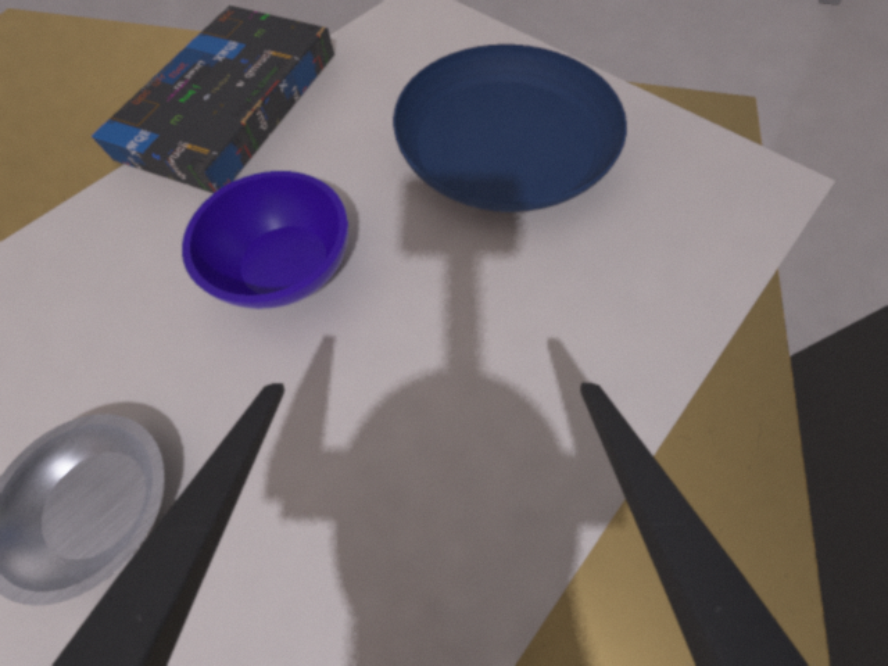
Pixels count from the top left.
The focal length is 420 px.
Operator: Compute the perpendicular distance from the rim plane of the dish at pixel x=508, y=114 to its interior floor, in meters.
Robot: 0.017 meters.
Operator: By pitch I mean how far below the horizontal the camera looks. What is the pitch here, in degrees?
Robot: 65°.
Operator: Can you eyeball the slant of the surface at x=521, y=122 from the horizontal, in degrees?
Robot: 0°.
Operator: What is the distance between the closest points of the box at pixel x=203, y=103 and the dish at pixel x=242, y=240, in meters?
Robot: 0.026 meters.
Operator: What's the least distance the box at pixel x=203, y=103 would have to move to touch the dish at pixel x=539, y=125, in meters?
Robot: 0.075 meters.
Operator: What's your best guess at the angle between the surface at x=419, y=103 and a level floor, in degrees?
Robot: 48°.
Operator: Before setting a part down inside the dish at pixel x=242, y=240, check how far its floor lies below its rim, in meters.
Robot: 0.024 meters.
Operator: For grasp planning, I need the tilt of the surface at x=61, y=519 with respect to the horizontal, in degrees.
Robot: 0°.
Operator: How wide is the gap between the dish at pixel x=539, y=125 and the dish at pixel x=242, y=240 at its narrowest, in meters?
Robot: 0.043 meters.
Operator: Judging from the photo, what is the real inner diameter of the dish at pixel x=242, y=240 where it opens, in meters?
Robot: 0.071 meters.
